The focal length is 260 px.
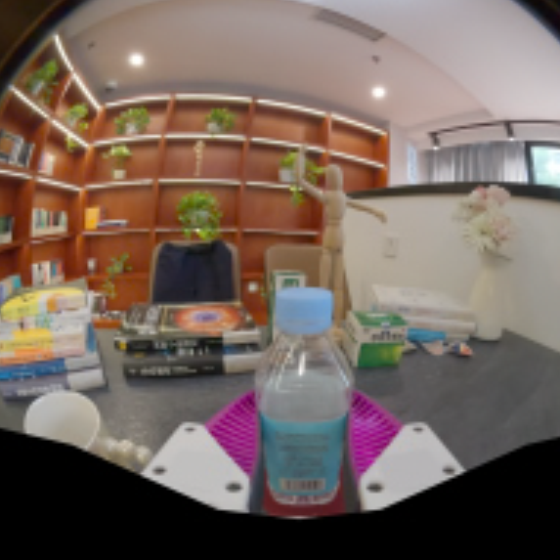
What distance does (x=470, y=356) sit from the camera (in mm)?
383

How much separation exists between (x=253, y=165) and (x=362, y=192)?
1484 mm

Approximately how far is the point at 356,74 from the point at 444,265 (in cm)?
197.2

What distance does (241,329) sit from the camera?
1.298ft

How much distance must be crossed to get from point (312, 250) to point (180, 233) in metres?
1.600

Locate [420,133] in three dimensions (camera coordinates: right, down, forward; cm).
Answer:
(163.8, -178.5, 234.4)

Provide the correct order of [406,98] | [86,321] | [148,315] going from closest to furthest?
[86,321]
[148,315]
[406,98]

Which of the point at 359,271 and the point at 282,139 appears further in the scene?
the point at 282,139

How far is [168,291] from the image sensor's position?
3.072ft

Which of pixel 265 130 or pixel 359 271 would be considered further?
pixel 265 130

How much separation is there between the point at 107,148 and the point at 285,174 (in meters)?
1.863

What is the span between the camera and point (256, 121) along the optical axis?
2.251 metres

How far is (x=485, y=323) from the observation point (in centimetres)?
44.2

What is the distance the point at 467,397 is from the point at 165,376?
432 millimetres

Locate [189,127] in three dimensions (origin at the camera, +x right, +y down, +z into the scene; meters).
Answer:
(-0.911, -1.473, 2.045)

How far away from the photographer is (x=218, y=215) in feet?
7.065

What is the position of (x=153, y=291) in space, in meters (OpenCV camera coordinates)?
(-0.503, 0.044, 0.931)

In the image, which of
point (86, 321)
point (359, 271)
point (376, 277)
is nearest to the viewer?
point (86, 321)

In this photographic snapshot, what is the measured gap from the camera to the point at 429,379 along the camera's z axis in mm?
325

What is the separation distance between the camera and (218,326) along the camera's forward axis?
0.401 metres

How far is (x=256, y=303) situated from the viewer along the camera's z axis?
8.357 feet

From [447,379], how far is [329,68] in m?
2.368
